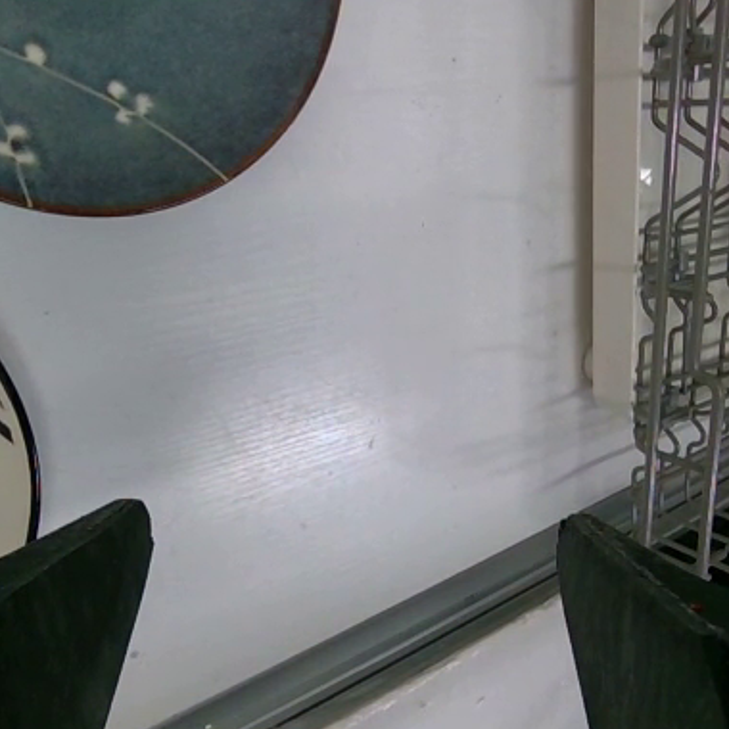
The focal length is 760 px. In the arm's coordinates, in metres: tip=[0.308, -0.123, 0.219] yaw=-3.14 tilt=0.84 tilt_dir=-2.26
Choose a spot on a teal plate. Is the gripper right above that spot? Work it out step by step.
Teal plate: pixel (54, 91)
Where the gripper would land: (78, 366)
Offset right in the image: about -0.003 m
Offset up in the image: about 0.105 m
Image right, in the arm's axes = (cos(yaw), sin(yaw)) = (cos(-3.14), sin(-3.14)) = (-1.000, -0.002)
Image up, in the arm's axes = (-sin(yaw), cos(yaw)) = (0.002, -1.000)
Move = offset right * image right + offset up * image up = -0.003 * (-1.000, -0.002) + 0.105 * (0.002, -1.000) = (0.003, -0.105) m
New position = tip + move = (0.308, -0.123) + (0.003, -0.105) = (0.311, -0.228) m
Length of the move = sqrt(0.003^2 + (-0.105)^2) = 0.105 m
Lined up (within 0.02 m)? 0.105 >= 0.02, so no
